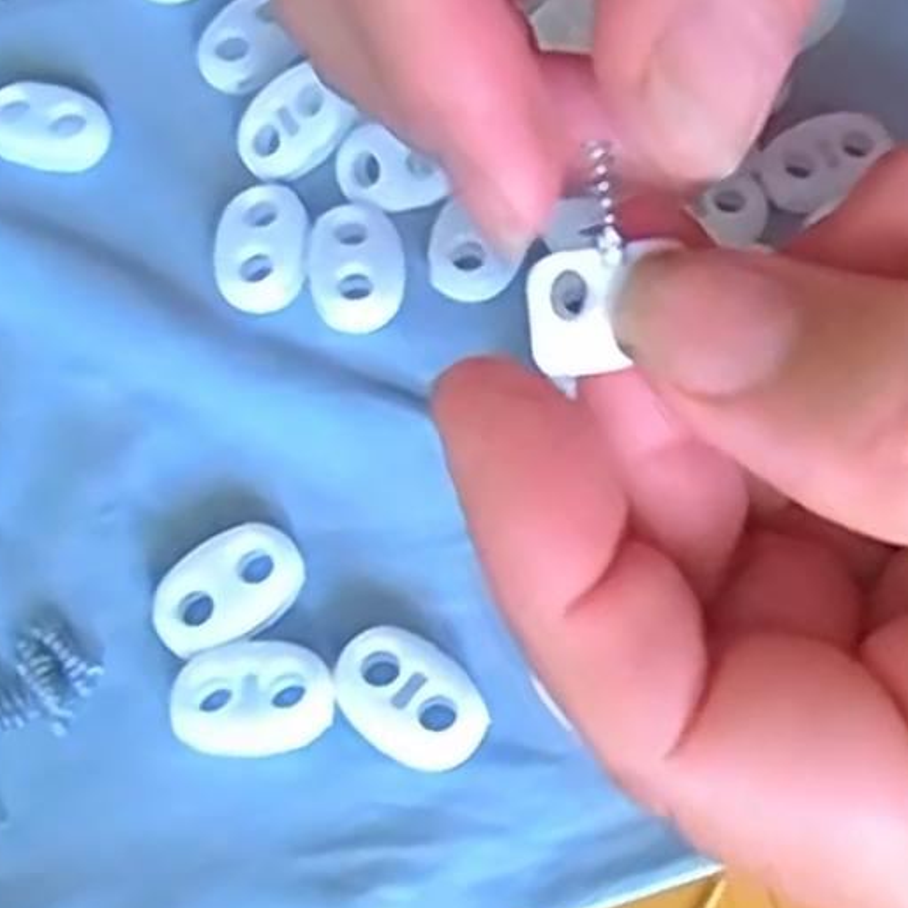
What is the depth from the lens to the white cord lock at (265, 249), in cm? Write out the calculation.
Opposite edges: (259, 183), (259, 315)
True size across the line of sight ~ 2.1 cm
Size in the image = 315 - 183 = 132 px
Focal length ~ 1350 px
Distance = focal length * true size / size in the image = 1350 * 2.1 / 132 = 21.5 cm
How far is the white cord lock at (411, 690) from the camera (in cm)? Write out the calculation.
Opposite edges: (346, 644), (473, 753)
True size across the line of sight ~ 2.3 cm
Size in the image = sqrt((473 - 346)**2 + (753 - 644)**2) = 167 px
Distance = focal length * true size / size in the image = 1350 * 2.3 / 167 = 18.6 cm
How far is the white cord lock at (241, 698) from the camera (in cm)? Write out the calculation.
Opposite edges: (169, 698), (333, 698)
True size across the line of sight ~ 2.3 cm
Size in the image = 333 - 169 = 164 px
Distance = focal length * true size / size in the image = 1350 * 2.3 / 164 = 18.9 cm
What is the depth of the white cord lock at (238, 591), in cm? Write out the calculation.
Opposite edges: (153, 627), (300, 553)
True size across the line of sight ~ 2.4 cm
Size in the image = sqrt((300 - 153)**2 + (627 - 553)**2) = 165 px
Distance = focal length * true size / size in the image = 1350 * 2.4 / 165 = 19.6 cm
